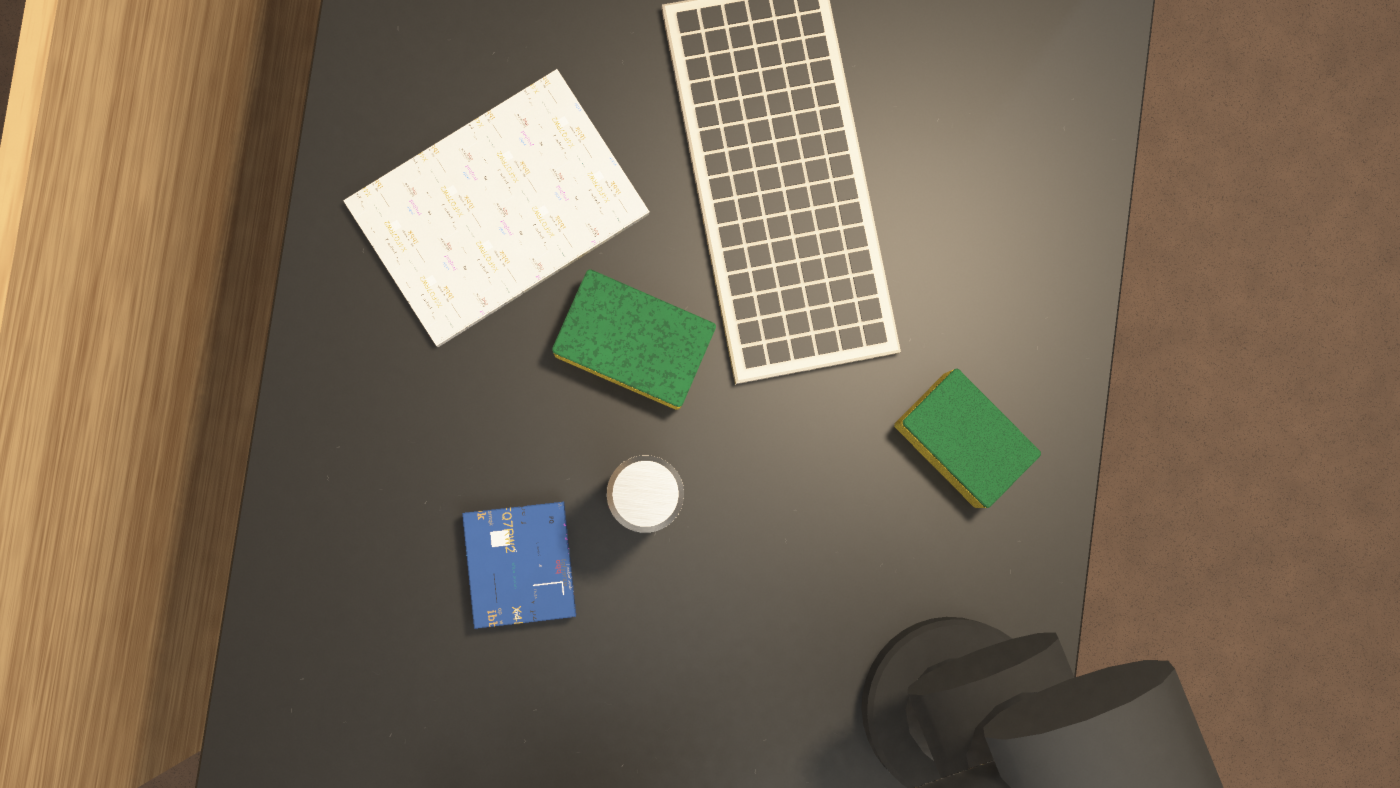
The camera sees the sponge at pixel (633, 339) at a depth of 117cm.
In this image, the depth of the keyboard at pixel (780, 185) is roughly 121cm.
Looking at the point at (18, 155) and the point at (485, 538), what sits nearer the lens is the point at (18, 155).
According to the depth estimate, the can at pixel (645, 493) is 107cm from the camera.
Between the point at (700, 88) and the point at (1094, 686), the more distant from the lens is the point at (700, 88).
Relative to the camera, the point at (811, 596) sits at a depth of 120cm.
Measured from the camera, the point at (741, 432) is 121cm away.
